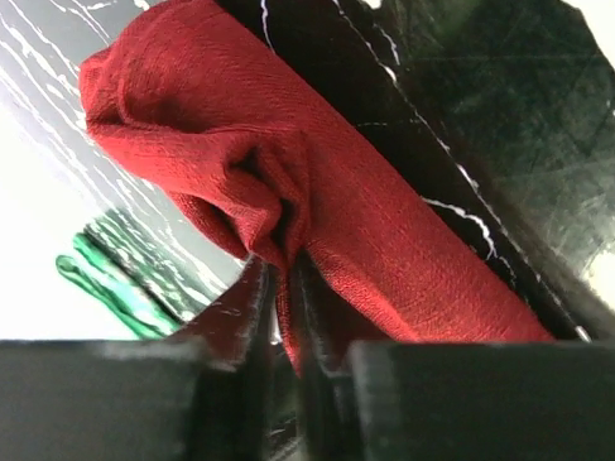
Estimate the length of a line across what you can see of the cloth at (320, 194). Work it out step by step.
True size: about 3.8 cm
Edges: (264, 258), (367, 142)
Apparent size = sqrt((367 - 264)^2 + (258 - 142)^2) = 155 px
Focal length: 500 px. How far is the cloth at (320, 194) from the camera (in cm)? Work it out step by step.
Depth = focal length * true size / apparent size = 500 * 3.8 / 155 = 12.3 cm
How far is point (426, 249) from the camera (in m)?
0.118
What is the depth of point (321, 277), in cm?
11.6
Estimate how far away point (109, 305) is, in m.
0.452
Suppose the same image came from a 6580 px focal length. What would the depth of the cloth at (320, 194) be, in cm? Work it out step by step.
Depth = focal length * true size / apparent size = 6580 * 3.8 / 155 = 161.3 cm
